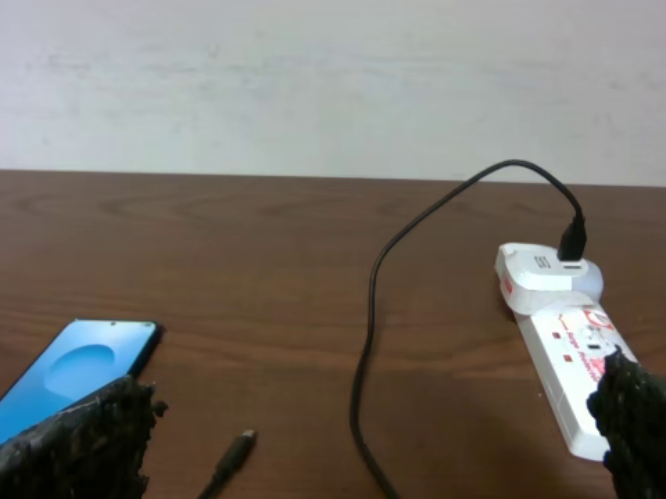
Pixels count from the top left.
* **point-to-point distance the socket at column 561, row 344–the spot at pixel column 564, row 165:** 0.37 meters.
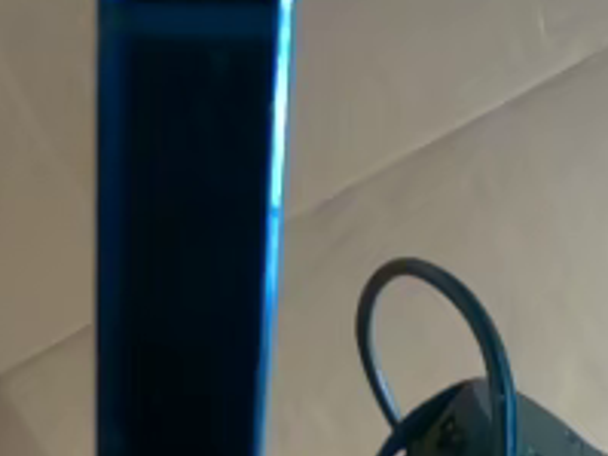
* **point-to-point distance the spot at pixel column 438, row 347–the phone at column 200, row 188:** 0.89 meters.
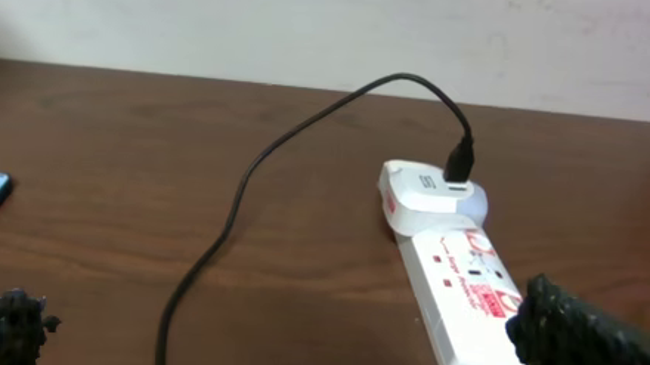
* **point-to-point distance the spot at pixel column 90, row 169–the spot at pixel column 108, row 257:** 0.12 meters.
